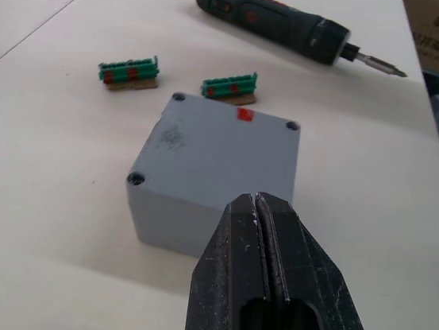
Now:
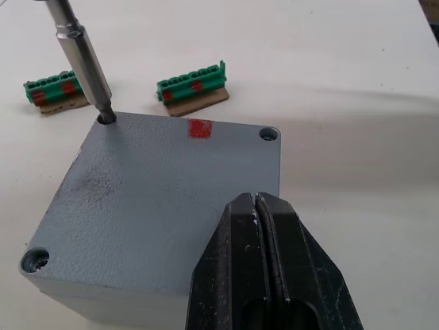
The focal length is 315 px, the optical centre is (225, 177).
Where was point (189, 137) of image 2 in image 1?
[237, 118]
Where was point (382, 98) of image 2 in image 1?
[374, 122]
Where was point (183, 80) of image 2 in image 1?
[224, 82]
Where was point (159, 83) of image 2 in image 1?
[204, 81]
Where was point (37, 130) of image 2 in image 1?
[103, 102]
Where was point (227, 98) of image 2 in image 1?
[254, 102]
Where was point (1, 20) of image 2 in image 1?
[76, 11]
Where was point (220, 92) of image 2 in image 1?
[248, 97]
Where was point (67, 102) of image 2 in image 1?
[129, 84]
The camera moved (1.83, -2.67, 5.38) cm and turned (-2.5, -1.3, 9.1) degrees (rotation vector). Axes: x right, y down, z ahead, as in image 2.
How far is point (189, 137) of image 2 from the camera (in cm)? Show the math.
In image 1: (237, 118)
Lens distortion: small
Without the rotation = (237, 118) rotated by (2.5, 1.3, -9.1) degrees = (234, 102)
Parallax in x = 234 − 189 = 45 px
Pixels from centre = 234 − 225 = 9 px
Depth = (focal length × move right − pixels from centre × move ahead) / parallax = (315 × 1.83 − 9 × 5.38) / 45 = (576.45 − 48.42) / 45 = 528.03 / 45 = 11.7 cm
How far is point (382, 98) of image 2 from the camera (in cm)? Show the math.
In image 1: (374, 122)
Lens distortion: small
Without the rotation = (374, 122) rotated by (2.5, 1.3, -9.1) degrees = (372, 83)
Parallax in y = 83 − 98 = -15 px
Pixels from centre = 83 − 177 = -94 px
Depth = (focal length × move down − pixels from centre × move ahead) / parallax = (315 × (-2.67) − (-94) × 5.38) / (-15) = (-841.05 − (-505.72)) / (-15) = -335.33 / (-15) = 22.4 cm
